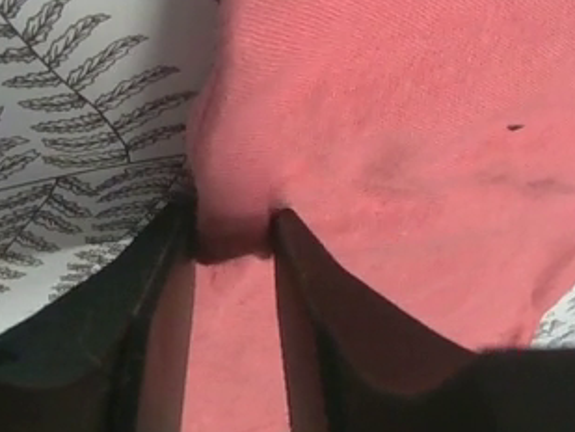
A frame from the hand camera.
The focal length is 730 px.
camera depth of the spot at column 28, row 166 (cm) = 11.8
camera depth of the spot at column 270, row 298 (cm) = 19.1
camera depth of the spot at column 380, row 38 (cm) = 12.8
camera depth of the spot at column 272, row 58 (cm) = 11.8
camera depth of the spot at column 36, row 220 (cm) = 12.9
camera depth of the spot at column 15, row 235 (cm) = 13.0
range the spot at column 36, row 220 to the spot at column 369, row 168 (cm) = 7.0
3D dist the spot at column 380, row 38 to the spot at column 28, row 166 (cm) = 6.5
